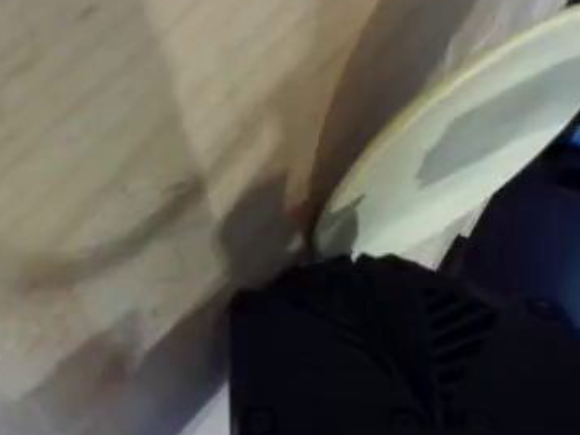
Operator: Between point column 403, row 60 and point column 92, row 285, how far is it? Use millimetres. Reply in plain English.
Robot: The direct distance between point column 92, row 285 and point column 403, row 60 works out to 141 mm.
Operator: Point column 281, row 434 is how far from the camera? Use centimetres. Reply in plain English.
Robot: The z-distance from the camera to point column 281, row 434 is 12.5 cm.
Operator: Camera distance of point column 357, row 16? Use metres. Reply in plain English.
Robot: Along the camera's viewing axis, point column 357, row 16 is 0.153 m out.
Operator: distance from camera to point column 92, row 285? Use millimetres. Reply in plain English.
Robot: Seen from the camera, point column 92, row 285 lies at a depth of 98 mm.
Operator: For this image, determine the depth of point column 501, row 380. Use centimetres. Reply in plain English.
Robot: Measured from the camera, point column 501, row 380 is 14.3 cm away.
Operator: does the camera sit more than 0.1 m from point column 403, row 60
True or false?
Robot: True
